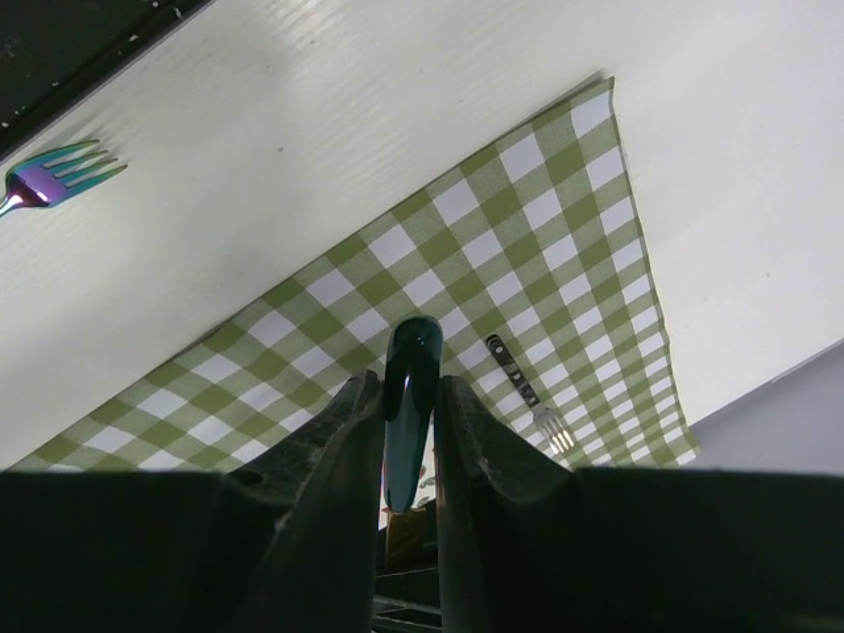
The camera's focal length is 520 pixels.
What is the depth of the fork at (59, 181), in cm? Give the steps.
Actual span ≈ 2.3 cm
Edge pixels: (48, 151), (66, 199)
Apparent span = √((66 - 48)² + (199 - 151)²) = 51 px
Depth = focal length × actual span / apparent span = 520 × 2.3 / 51 = 23.5 cm
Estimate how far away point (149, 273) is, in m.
0.30
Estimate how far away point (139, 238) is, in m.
0.28
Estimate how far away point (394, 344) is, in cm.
13.3
